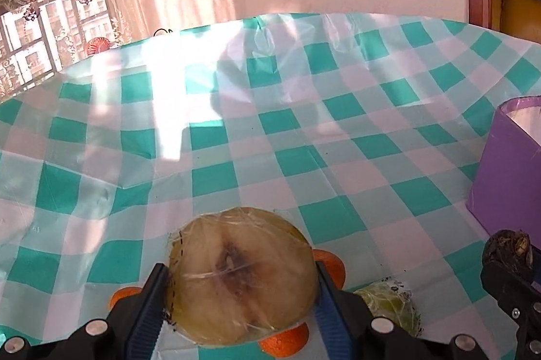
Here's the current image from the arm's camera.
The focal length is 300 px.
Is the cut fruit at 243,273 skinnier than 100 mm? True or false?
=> true
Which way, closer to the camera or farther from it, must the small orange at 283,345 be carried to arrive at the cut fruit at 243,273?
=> closer
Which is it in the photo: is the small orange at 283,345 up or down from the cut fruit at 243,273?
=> down
